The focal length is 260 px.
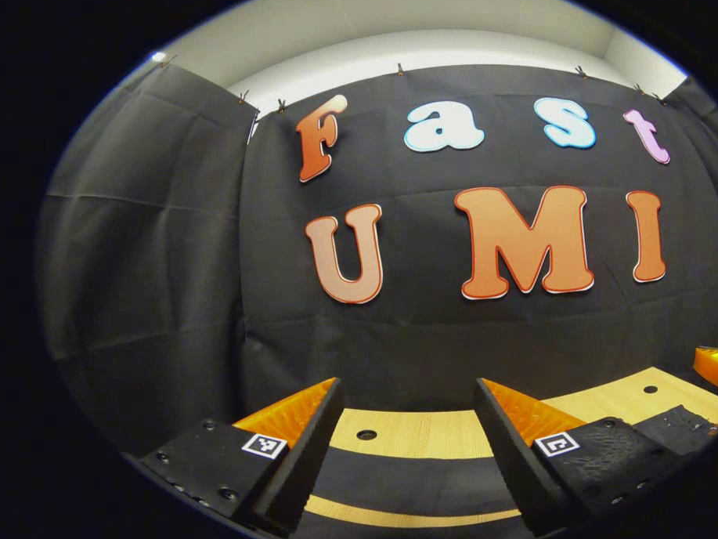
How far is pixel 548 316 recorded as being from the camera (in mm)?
477

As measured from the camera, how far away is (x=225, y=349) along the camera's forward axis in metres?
0.744

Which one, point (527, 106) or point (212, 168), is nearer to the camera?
point (527, 106)

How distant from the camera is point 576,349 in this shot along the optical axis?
0.432 meters

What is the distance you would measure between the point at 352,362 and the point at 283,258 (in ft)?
1.429

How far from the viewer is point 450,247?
583 millimetres

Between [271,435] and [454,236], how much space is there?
0.592 metres

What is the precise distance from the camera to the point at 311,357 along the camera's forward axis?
78.2 centimetres

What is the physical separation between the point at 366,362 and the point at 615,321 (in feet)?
2.420

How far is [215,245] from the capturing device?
79.8 centimetres

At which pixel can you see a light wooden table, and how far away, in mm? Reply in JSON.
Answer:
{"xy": [423, 435], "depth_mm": 506}

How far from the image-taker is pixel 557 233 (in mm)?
455

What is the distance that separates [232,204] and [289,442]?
3.303 ft

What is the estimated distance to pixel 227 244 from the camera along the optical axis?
84.2cm

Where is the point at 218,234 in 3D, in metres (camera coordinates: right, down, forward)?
(-0.525, -0.144, 0.810)

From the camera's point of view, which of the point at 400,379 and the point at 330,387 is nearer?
the point at 330,387

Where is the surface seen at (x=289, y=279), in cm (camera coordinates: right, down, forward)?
(-23.0, 3.5, 79.8)
